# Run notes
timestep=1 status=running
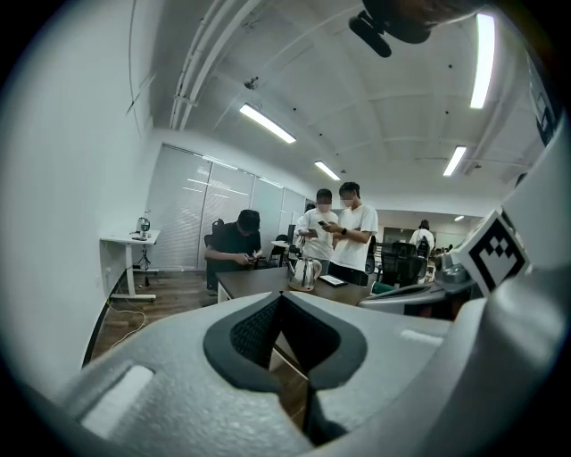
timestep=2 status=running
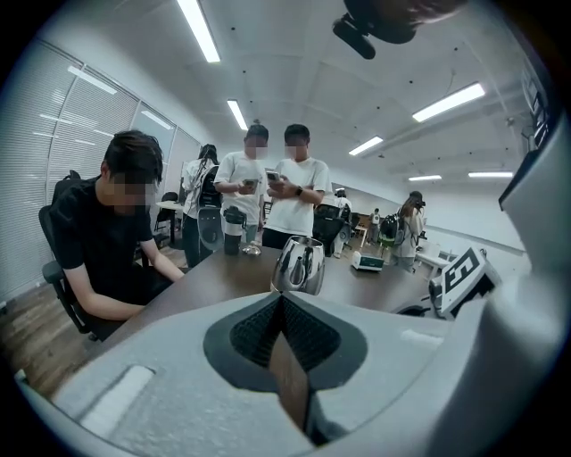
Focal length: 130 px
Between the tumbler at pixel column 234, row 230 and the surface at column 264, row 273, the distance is 0.22 meters.
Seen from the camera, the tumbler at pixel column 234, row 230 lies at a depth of 0.56 meters.
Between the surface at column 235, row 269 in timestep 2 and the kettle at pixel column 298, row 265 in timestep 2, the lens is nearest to the kettle at pixel column 298, row 265 in timestep 2.
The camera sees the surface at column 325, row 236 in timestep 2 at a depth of 1.77 meters.
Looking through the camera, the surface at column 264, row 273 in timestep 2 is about 0.50 meters away.
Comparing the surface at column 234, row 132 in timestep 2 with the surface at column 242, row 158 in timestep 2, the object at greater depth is the surface at column 234, row 132 in timestep 2.
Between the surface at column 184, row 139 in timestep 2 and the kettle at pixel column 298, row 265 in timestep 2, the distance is 3.87 meters.
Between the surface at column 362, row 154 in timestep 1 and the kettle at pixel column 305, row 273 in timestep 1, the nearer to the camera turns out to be the kettle at pixel column 305, row 273 in timestep 1.
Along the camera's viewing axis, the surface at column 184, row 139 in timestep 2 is 2.45 meters out.
